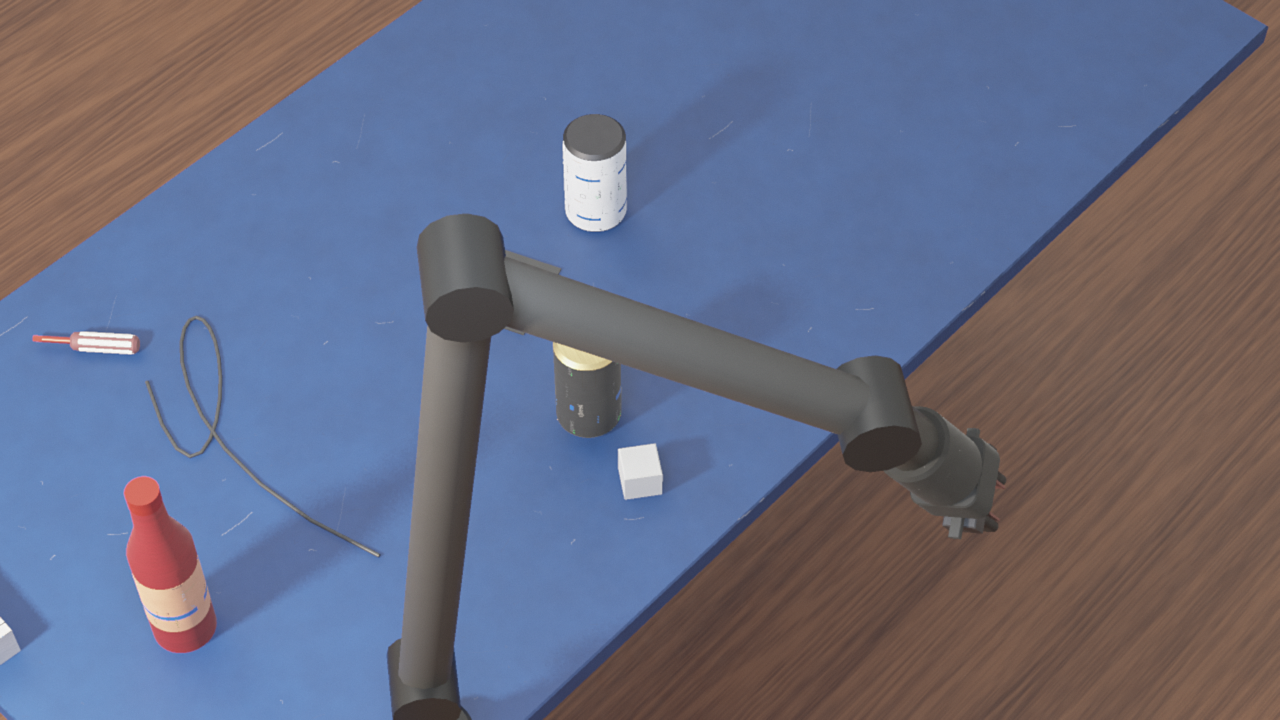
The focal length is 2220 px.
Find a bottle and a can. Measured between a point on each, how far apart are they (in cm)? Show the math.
Bottle: at (167, 572), depth ≈ 197.7 cm
Can: at (595, 172), depth ≈ 231.5 cm
Offset across the image ≈ 53.6 cm
Depth offset = 231.5 - 197.7 = 33.8 cm
Distance = √(offset across the image² + depth offset²) = √(53.6² + 33.8²) = 63.4 cm
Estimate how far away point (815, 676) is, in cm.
284.2
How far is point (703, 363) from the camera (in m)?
1.553
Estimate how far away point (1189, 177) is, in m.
3.351
